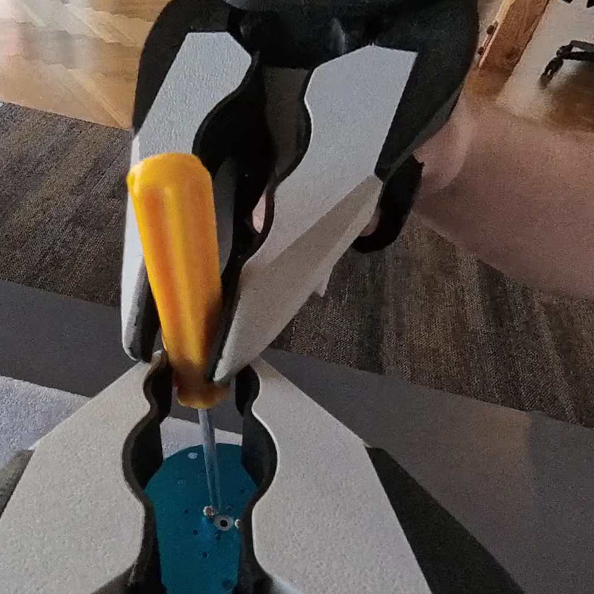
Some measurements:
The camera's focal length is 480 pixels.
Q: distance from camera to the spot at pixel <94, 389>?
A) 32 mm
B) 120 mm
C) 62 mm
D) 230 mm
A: D)
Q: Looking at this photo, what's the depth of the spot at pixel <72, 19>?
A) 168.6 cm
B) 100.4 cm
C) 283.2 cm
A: C)
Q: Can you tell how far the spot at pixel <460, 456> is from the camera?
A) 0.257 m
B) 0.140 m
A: A)
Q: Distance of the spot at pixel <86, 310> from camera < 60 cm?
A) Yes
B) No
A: A)
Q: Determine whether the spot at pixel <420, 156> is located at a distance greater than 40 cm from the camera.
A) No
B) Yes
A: A)
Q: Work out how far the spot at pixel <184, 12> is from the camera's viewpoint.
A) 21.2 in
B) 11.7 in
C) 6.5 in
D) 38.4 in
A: C)
